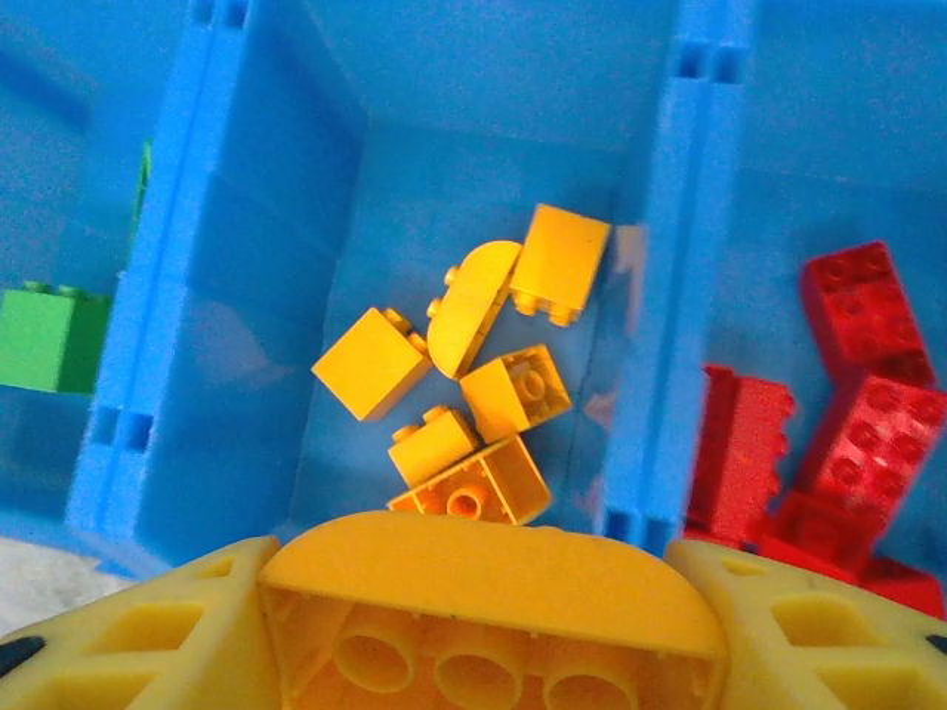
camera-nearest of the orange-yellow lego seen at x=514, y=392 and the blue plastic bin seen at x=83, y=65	the orange-yellow lego
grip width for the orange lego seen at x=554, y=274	3.2 centimeters
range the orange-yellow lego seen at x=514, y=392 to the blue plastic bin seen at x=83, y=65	26.6 centimeters
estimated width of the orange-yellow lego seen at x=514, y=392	4.2 centimeters
